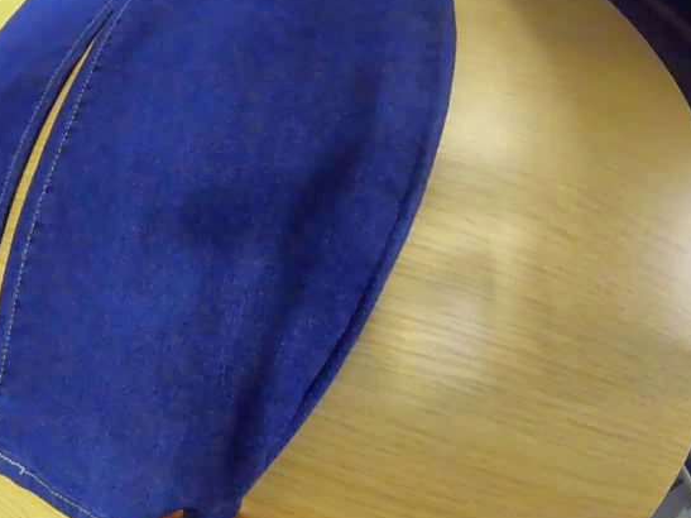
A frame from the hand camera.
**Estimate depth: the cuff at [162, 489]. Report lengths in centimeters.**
11 centimeters

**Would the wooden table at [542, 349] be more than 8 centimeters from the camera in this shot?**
yes

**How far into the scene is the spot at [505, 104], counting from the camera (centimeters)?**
13 centimeters

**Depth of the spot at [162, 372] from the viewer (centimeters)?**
12 centimeters

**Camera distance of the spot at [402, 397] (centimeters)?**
11 centimeters

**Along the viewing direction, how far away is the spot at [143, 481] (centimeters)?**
11 centimeters

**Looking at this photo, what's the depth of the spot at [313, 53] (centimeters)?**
13 centimeters

